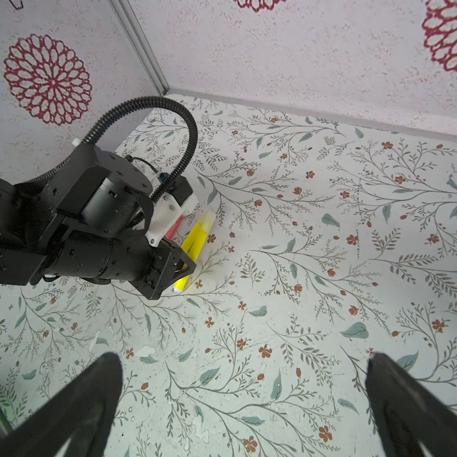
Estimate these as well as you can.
Along the gripper's pointing direction, the yellow pen at column 195, row 240 lies ahead of the fingertips by 33.2 centimeters.
With the gripper as reference, the yellow pen at column 195, row 240 sits to the left.
